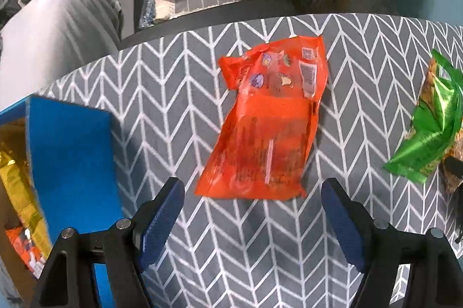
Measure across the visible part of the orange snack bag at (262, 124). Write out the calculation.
Actual size ≈ 13.3 cm
Endpoints: (249, 199), (278, 40)
Size in pixels = √((278 - 249)² + (199 - 40)²) = 162 px
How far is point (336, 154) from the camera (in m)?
0.190
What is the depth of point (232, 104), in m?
0.194
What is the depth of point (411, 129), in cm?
18.2
